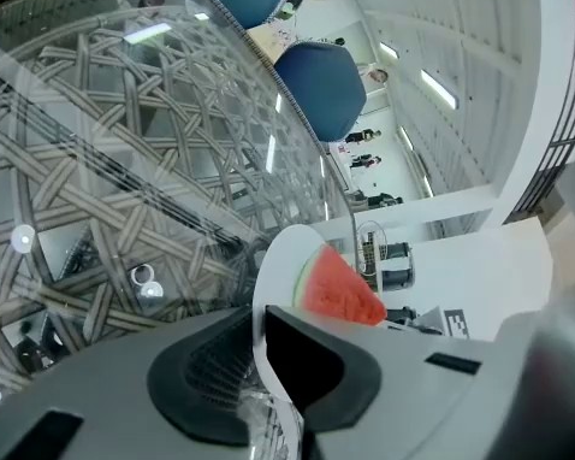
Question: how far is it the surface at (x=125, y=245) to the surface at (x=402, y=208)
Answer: 299.9 cm.

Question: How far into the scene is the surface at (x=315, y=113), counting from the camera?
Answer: 67.8 cm.

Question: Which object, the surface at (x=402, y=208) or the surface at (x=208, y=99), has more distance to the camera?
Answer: The surface at (x=402, y=208).

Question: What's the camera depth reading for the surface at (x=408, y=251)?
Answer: 231.1 cm.

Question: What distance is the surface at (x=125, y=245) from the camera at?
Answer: 6.2 cm.

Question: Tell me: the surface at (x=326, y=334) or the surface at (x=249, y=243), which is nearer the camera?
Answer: The surface at (x=326, y=334).

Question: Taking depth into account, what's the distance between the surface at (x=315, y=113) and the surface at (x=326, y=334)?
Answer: 80.4 cm.

